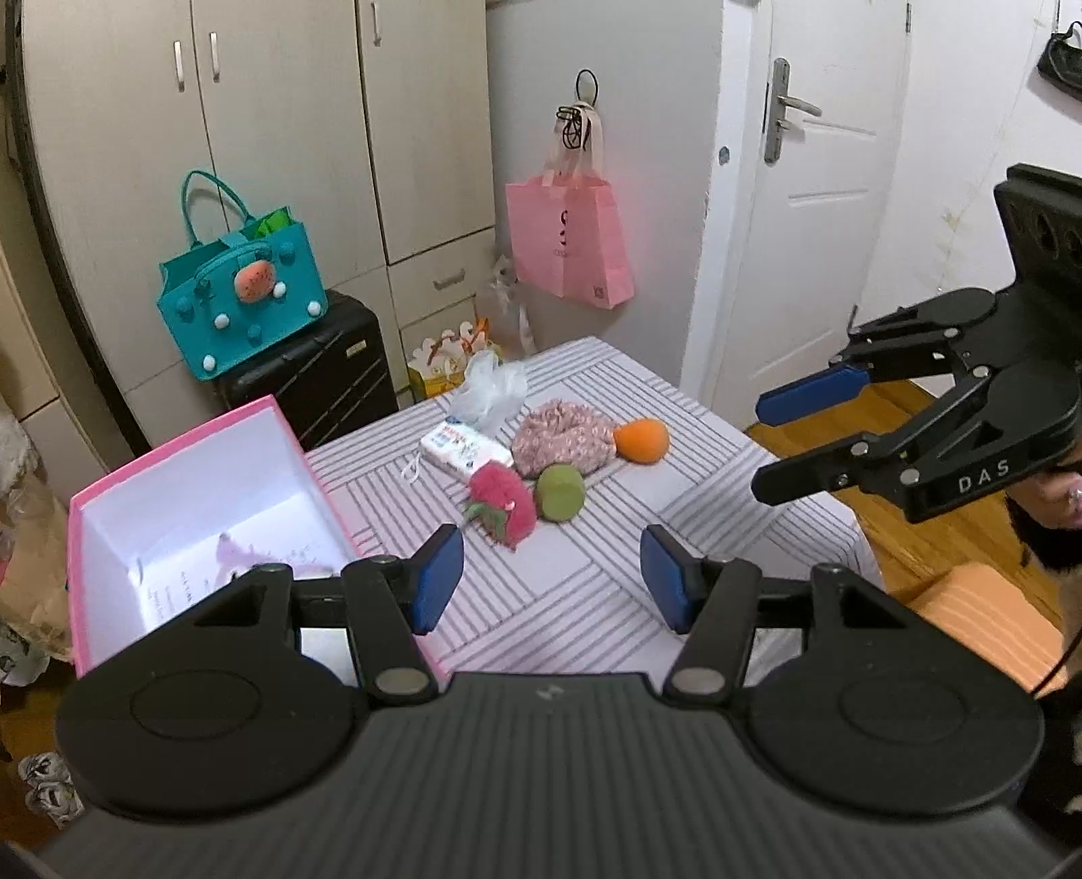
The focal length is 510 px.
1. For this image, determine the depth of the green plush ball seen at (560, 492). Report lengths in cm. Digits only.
39.4
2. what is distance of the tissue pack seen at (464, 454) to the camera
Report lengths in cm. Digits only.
43.8
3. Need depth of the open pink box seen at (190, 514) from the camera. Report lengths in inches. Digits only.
13.7
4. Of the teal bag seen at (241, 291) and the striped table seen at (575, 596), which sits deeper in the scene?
teal bag
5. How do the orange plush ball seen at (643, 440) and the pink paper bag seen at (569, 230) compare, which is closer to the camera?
orange plush ball
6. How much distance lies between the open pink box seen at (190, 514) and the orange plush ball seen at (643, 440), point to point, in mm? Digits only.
407
